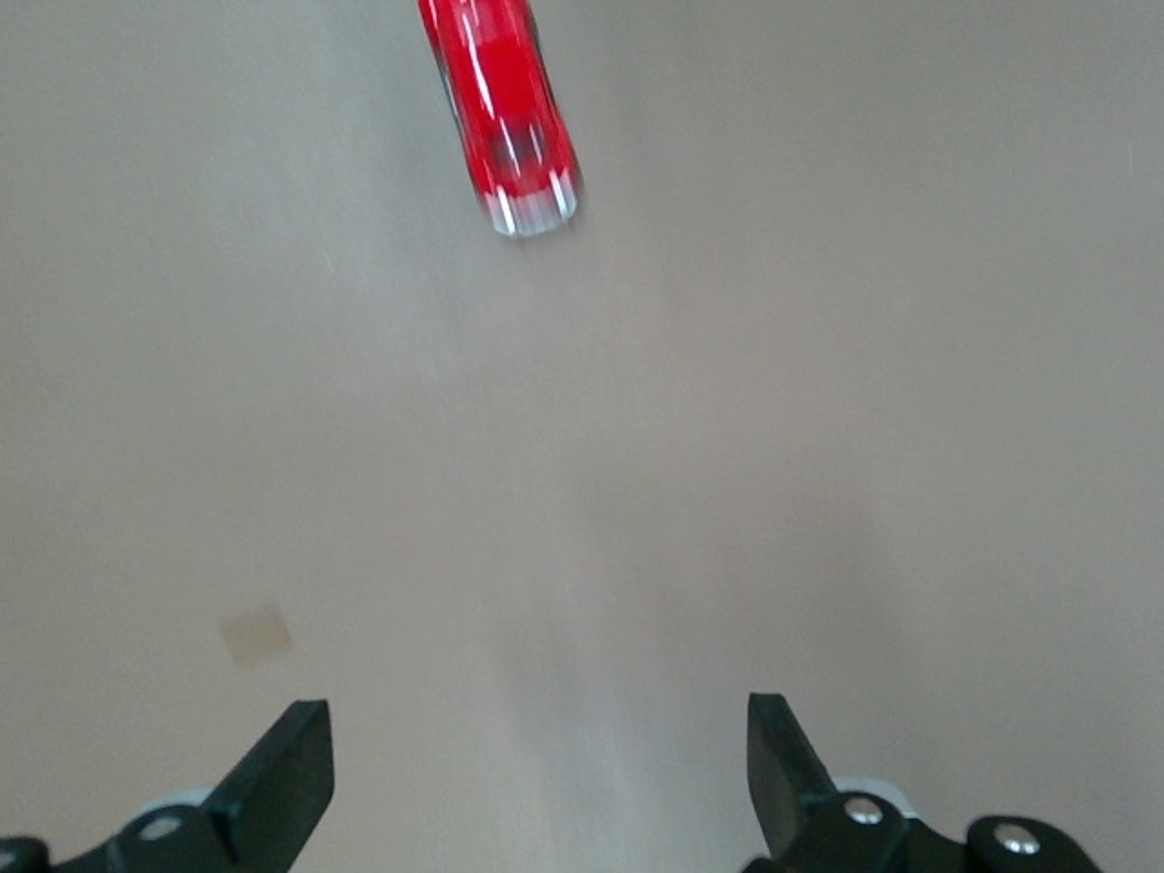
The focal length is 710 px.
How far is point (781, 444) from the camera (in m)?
0.33
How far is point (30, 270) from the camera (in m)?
0.32
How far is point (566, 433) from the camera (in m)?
0.33
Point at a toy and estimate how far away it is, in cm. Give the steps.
Position in the image: (501, 120)
Edge pixels: (457, 124), (553, 94)
Apparent size = √((553 - 457)² + (124 - 94)²) = 101 px
True size ≈ 4.4 cm
Distance from the camera = focal length × true size / apparent size = 710 × 4.4 / 101 = 30.9 cm
